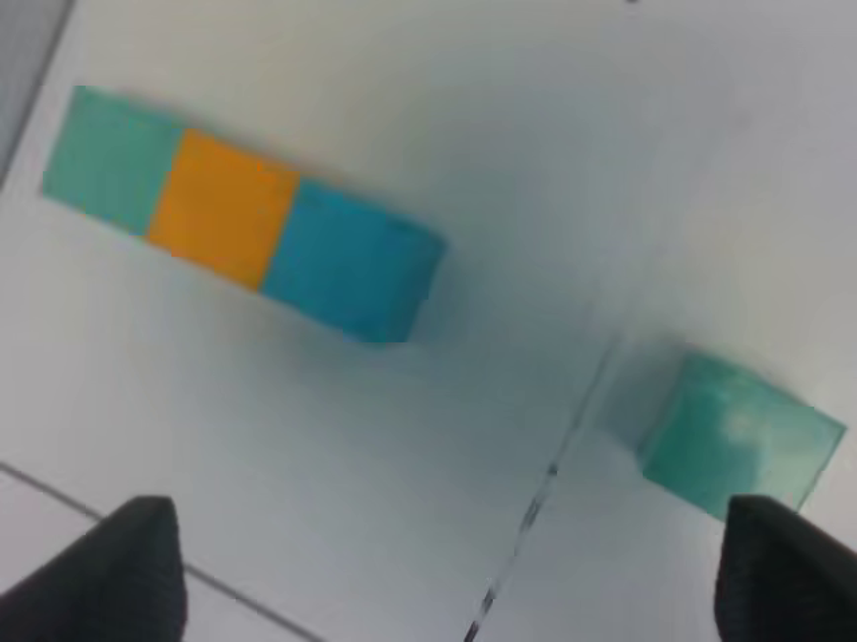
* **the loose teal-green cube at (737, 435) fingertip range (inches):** 5
